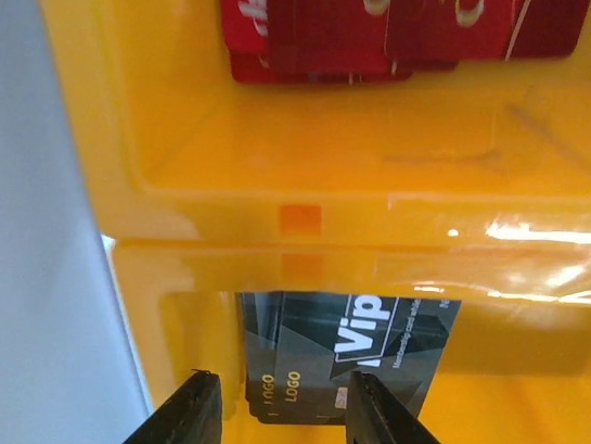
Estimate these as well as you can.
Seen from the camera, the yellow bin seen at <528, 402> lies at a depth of 17 centimetres.
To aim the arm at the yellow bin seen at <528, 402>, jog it 10 centimetres to the right and 6 centimetres down.
